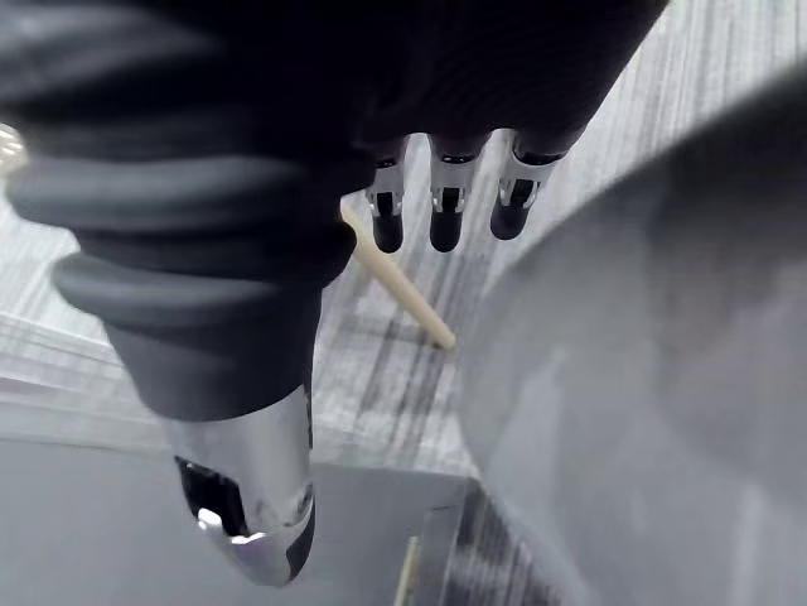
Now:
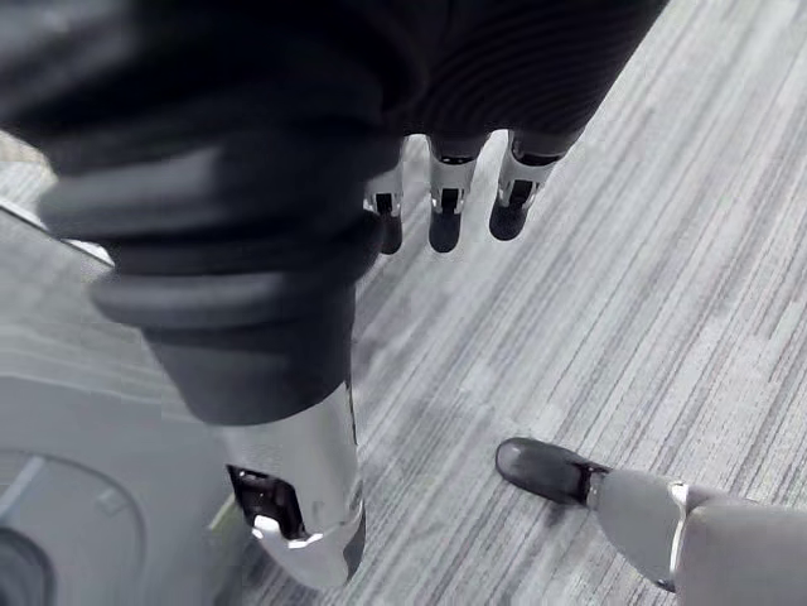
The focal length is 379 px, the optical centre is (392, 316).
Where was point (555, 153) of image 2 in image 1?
on the gripper
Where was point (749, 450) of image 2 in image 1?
out of view
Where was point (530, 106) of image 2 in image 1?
on the gripper
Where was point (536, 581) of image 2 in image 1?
out of view
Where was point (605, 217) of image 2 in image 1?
[730, 87]
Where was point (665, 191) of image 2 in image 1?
[784, 35]
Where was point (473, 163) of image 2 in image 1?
on the gripper
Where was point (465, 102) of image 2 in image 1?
on the gripper
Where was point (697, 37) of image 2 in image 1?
out of view
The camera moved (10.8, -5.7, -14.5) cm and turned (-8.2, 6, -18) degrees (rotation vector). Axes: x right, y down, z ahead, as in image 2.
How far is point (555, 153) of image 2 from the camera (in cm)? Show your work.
Same point in image 1: it moves with the camera, so can't triangulate
Depth by eye ~ 11.8 cm
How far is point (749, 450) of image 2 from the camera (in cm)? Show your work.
Same point in image 1: out of view, so can't triangulate
Depth by eye ~ 48.0 cm
